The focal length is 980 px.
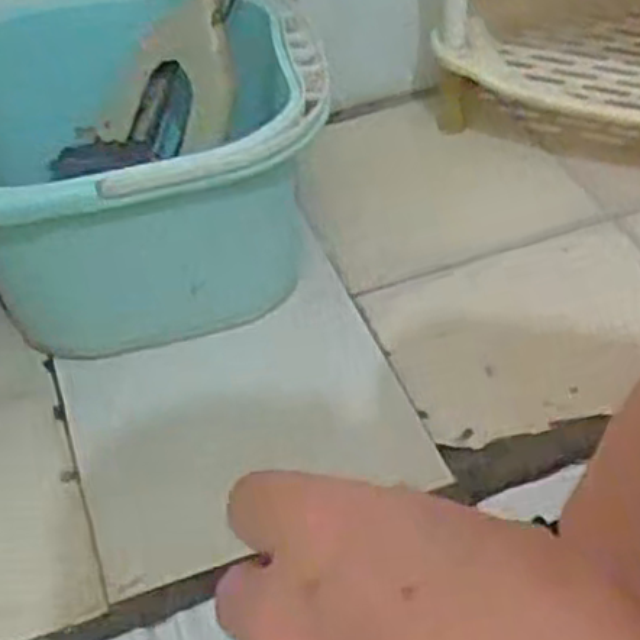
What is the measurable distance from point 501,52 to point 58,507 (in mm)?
717

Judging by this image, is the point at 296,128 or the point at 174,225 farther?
the point at 174,225

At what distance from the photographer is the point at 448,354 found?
94.2 centimetres

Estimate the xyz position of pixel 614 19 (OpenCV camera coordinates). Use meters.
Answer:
(0.358, -0.365, 1.203)

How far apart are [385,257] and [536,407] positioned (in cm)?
24.9

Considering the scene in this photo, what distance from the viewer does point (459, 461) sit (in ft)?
2.793

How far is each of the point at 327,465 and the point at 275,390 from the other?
0.306ft

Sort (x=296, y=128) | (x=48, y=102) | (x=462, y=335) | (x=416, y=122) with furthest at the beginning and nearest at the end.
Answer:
(x=416, y=122), (x=48, y=102), (x=462, y=335), (x=296, y=128)

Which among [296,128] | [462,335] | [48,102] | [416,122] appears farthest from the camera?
[416,122]

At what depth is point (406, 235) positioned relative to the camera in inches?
42.06

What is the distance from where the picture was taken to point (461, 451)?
857 millimetres

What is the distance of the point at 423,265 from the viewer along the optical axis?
1.029m

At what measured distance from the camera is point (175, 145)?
3.419ft

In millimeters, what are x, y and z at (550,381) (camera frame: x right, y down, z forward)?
(211, 56, 895)

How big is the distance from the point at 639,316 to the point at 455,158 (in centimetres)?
33.9

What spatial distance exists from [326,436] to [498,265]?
11.12 inches

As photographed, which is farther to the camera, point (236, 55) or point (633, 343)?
point (236, 55)

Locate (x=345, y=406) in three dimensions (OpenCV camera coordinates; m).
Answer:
(0.023, 0.080, 0.902)

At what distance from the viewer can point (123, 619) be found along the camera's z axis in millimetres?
766

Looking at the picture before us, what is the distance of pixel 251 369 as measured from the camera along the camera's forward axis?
92.6cm

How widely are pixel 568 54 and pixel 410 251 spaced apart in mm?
340

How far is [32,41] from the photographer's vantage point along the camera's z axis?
103.8cm

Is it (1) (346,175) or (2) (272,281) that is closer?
(2) (272,281)
